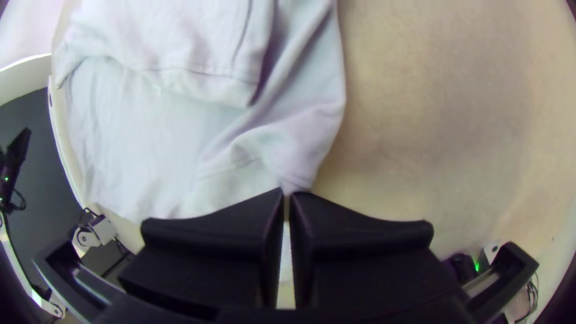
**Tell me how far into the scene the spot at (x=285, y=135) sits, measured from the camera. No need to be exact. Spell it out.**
Ten centimetres

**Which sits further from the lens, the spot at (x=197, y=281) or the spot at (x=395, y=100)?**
The spot at (x=395, y=100)

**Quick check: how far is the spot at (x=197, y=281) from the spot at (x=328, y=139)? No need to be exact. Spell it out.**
Nine centimetres

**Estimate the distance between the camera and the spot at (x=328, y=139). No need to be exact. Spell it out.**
Eleven centimetres

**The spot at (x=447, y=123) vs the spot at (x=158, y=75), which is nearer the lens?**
The spot at (x=447, y=123)

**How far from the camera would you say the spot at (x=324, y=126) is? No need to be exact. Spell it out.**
Ten centimetres

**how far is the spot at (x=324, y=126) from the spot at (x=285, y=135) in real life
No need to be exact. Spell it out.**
Two centimetres

